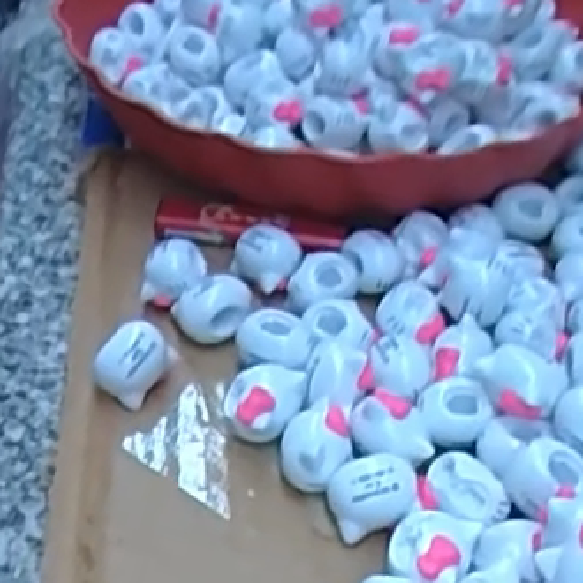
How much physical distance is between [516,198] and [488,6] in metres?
0.08

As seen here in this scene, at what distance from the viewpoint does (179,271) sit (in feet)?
1.19

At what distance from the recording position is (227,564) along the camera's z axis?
300 millimetres

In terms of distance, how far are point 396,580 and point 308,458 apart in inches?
1.79

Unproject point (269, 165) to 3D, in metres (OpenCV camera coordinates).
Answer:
(-0.008, -0.044, 0.366)

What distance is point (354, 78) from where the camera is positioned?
39.3 cm

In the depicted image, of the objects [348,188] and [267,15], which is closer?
[348,188]

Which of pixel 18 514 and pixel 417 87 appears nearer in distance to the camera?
pixel 18 514

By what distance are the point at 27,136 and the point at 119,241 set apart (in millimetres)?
93

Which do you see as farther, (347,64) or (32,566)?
(347,64)

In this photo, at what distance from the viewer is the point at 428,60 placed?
1.269 feet

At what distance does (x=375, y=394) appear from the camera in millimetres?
321

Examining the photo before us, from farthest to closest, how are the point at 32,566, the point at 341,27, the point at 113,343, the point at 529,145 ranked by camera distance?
the point at 341,27 → the point at 529,145 → the point at 113,343 → the point at 32,566

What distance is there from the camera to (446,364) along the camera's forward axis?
33.7 cm

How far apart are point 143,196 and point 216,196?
31 mm

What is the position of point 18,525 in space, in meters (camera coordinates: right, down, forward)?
(-0.083, 0.071, 0.310)

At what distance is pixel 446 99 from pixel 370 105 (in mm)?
28

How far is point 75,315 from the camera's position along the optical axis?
37.8 cm

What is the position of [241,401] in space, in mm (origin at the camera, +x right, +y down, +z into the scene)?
(-16, 34, 319)

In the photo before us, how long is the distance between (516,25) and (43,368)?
0.24 meters

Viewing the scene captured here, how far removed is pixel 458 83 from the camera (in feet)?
1.28

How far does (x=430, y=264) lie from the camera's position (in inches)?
14.48

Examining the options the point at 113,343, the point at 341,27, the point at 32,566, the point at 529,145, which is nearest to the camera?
the point at 32,566
